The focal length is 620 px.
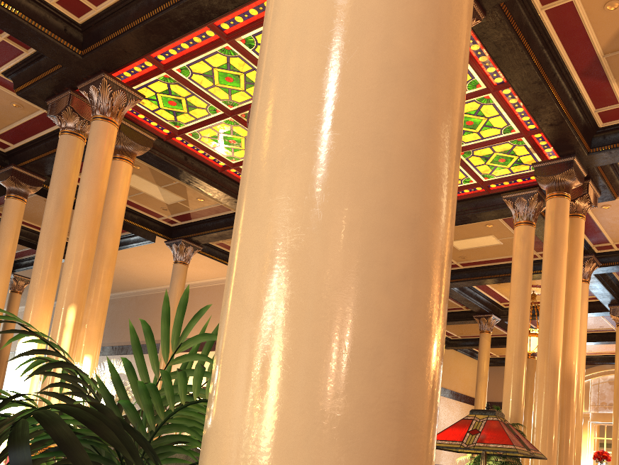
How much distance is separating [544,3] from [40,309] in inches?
289

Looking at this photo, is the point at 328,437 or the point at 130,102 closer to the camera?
the point at 328,437

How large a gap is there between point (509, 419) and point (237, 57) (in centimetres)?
673

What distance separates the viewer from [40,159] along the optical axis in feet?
39.3

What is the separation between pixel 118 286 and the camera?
22008 mm

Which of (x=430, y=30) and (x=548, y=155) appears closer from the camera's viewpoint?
(x=430, y=30)

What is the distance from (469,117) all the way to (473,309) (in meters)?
9.85

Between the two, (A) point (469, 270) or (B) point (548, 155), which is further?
(A) point (469, 270)

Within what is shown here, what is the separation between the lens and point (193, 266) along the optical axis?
18679 mm

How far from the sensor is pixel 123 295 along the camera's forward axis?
2268 centimetres

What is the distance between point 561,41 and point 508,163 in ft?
9.73

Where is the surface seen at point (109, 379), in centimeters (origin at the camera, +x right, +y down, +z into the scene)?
(-291, 214, 898)

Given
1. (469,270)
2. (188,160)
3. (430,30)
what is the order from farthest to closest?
(469,270), (188,160), (430,30)

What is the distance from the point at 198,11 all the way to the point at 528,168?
585 centimetres

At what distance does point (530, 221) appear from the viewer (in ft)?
34.6

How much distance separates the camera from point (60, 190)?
30.6ft

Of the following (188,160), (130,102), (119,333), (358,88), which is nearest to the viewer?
(358,88)

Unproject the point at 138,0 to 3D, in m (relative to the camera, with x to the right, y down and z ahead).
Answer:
(-2.02, -2.64, 8.06)

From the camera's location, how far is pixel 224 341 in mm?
868

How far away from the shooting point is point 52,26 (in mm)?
8565

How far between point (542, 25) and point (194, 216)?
355 inches

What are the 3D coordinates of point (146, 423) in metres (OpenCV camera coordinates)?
(-0.37, 0.43, 1.37)

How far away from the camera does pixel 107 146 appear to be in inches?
355
